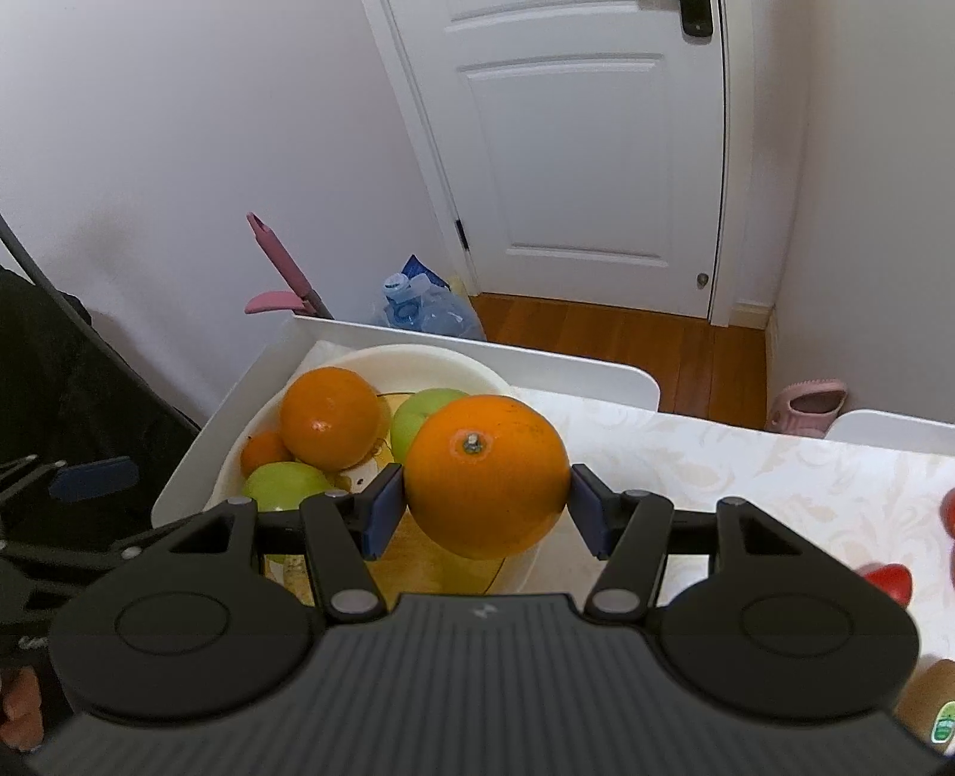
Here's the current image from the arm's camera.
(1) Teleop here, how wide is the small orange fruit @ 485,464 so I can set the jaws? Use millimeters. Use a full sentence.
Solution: The estimated width of the small orange fruit @ 485,464 is 49 millimeters.
